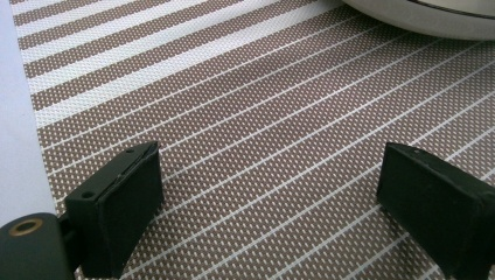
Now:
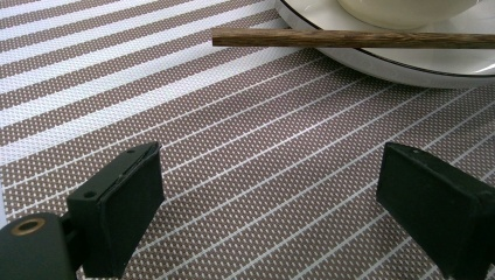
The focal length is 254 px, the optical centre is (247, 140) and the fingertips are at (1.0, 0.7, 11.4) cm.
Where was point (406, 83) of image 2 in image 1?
[452, 35]
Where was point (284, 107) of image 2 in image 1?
[310, 71]
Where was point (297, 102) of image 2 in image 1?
[323, 64]
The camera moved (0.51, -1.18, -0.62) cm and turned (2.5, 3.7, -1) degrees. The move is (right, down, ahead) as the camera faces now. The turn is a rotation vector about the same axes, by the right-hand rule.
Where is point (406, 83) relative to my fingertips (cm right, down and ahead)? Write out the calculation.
Same point in image 1: (452, 35)
Lens distortion: small
Corrected for the turn = (452, 35) rotated by (-2.5, -3.7, 1) degrees = (425, 56)
Disparity in y = 56 - 83 = -27 px
Pixels from centre = 56 - 140 = -84 px
Depth = (focal length × move down - pixels from centre × move ahead) / disparity = (254 × (-1.18) - (-84) × (-0.62)) / (-27) = (-299.72 - 52.08) / (-27) = -351.8 / (-27) = 13.0 cm
Right of the camera = (x - centre x) × depth / focal length = (406 - 247) × 13.0 / 254 = 8.1 cm
Down from the camera = (y - centre y) × depth / focal length = (83 - 140) × 13.0 / 254 = -2.9 cm
Offset = (right, down, depth) - fingertips = (8.1, -2.9, 13.0) - (1.0, 0.7, 11.4) = (7.1, -3.6, 1.6) cm
Between the fingers? no
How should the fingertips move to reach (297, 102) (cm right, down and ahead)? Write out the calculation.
Same point in image 1: (323, 64)
Lens distortion: small
Corrected for the turn = (323, 64) rotated by (-2.5, -3.7, 1) degrees = (306, 78)
Disparity in y = 78 - 102 = -24 px
Pixels from centre = 78 - 140 = -62 px
Depth = (focal length × move down - pixels from centre × move ahead) / disparity = (254 × (-1.18) - (-62) × (-0.62)) / (-24) = (-299.72 - 38.44) / (-24) = -338.16 / (-24) = 14.1 cm
Right of the camera = (x - centre x) × depth / focal length = (297 - 247) × 14.1 / 254 = 2.8 cm
Down from the camera = (y - centre y) × depth / focal length = (102 - 140) × 14.1 / 254 = -2.1 cm
Offset = (right, down, depth) - fingertips = (2.8, -2.1, 14.1) - (1.0, 0.7, 11.4) = (1.8, -2.8, 2.7) cm
Between the fingers? no
